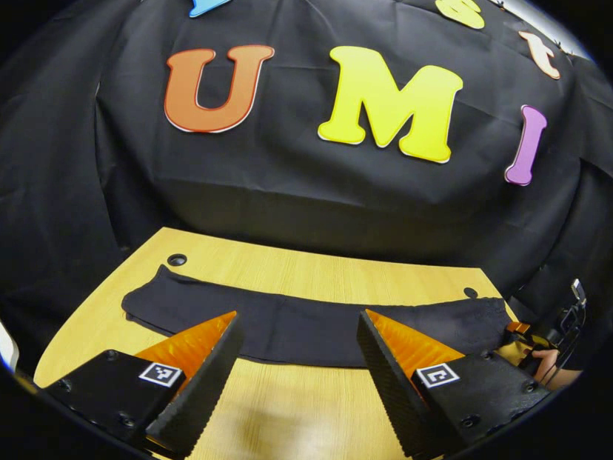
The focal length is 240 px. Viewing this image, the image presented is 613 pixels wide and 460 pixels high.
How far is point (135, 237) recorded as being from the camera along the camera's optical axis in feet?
2.31

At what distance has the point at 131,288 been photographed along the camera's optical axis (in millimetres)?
423

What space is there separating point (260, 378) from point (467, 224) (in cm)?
69.4

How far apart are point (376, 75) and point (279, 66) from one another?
0.23 meters

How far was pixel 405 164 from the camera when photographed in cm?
52.8

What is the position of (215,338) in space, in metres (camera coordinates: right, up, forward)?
(-0.048, -0.066, 0.107)

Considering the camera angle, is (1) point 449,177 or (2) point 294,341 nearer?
(2) point 294,341

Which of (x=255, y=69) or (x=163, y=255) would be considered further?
(x=163, y=255)

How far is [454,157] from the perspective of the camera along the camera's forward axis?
0.50 meters

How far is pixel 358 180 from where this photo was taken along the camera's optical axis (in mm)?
558

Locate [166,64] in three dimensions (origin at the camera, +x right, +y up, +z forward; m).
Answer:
(-0.405, 0.538, 0.429)

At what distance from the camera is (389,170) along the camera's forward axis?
0.54 m

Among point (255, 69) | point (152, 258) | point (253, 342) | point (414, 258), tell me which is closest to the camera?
point (253, 342)

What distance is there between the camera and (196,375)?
7.2 centimetres

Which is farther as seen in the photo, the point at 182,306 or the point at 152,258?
the point at 152,258

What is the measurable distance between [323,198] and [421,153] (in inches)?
11.17

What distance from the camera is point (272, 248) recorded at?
68.0 centimetres

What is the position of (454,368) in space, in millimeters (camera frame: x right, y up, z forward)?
(58, -63, 64)

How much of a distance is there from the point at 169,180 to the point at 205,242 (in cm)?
23.5

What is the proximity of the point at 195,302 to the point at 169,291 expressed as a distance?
0.07 metres

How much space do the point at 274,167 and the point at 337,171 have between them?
0.16 metres

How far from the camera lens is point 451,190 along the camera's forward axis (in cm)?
53.6

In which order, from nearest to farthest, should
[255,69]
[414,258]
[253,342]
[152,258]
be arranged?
1. [253,342]
2. [255,69]
3. [152,258]
4. [414,258]
